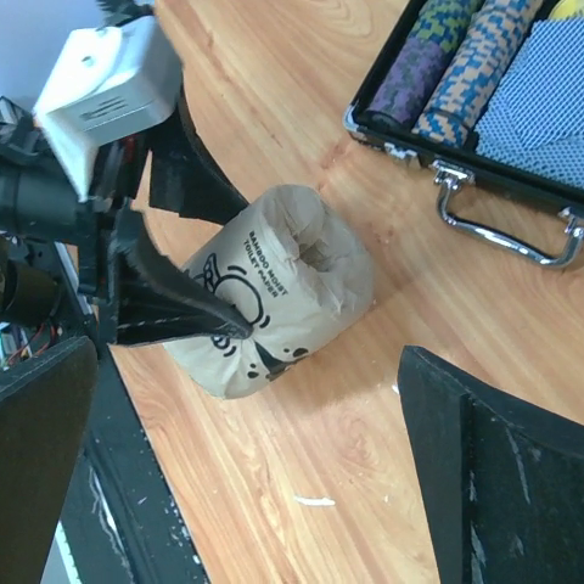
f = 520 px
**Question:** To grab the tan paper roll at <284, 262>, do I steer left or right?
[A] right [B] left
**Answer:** A

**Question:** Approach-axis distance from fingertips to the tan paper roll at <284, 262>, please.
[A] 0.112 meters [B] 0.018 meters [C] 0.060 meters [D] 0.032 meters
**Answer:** A

